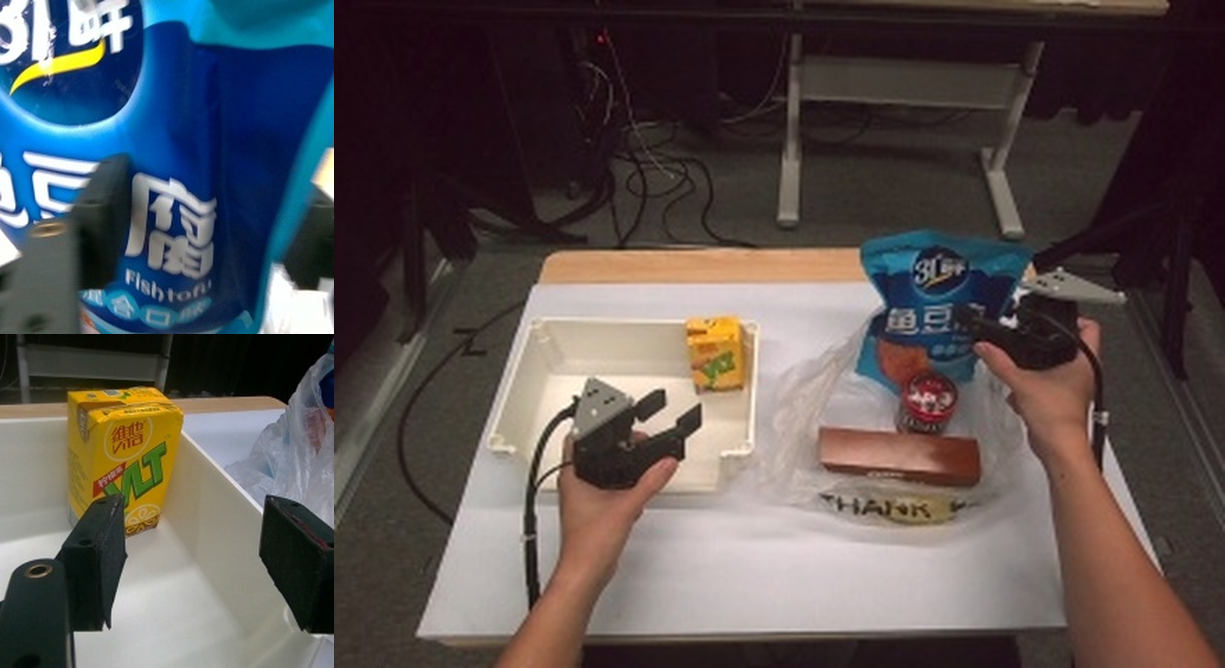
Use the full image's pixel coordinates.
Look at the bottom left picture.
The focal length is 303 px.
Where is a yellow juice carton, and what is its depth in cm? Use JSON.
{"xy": [124, 453], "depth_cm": 18.7}
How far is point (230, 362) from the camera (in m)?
2.299
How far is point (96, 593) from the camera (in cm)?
7.3
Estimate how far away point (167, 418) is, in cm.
18.9
